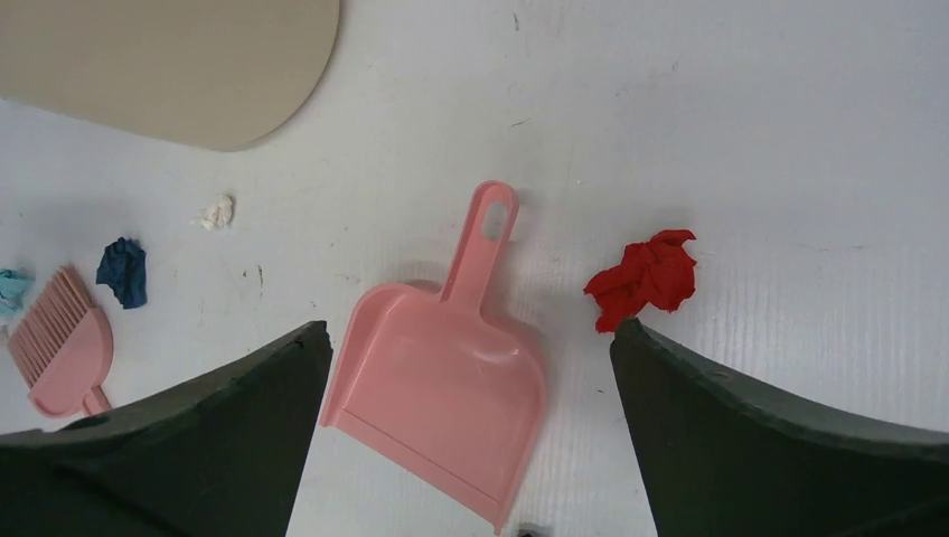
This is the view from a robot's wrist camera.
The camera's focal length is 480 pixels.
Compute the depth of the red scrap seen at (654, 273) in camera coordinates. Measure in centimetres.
26 cm
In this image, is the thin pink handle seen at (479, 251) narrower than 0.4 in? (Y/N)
N
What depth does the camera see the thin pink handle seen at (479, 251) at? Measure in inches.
11 in
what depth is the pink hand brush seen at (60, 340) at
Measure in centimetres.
45 cm
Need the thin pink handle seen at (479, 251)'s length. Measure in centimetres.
7 cm
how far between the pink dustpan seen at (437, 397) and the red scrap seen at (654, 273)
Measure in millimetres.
160 mm
